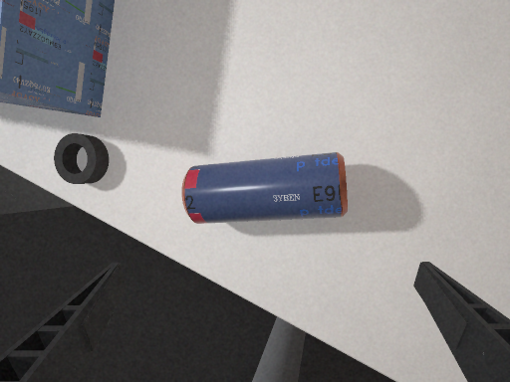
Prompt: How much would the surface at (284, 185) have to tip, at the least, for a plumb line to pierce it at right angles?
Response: 7 degrees

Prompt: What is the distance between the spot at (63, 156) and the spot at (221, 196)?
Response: 198 mm

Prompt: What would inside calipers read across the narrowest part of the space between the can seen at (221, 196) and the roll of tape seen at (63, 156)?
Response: 111 mm

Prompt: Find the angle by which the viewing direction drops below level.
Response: 76 degrees

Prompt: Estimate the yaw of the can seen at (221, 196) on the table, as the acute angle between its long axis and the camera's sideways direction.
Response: 5 degrees

